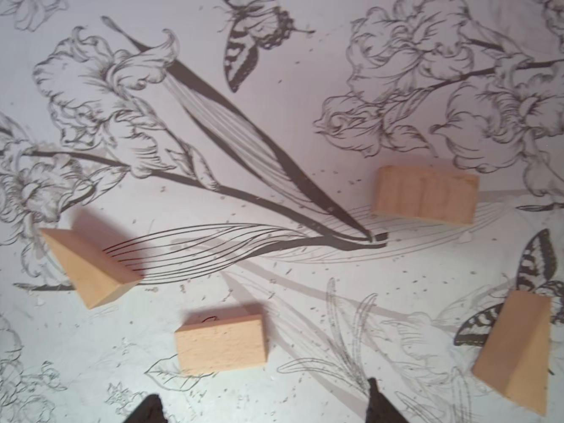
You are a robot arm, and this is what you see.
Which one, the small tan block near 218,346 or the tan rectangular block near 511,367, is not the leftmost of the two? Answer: the tan rectangular block
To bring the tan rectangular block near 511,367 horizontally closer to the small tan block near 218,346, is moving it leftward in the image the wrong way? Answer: no
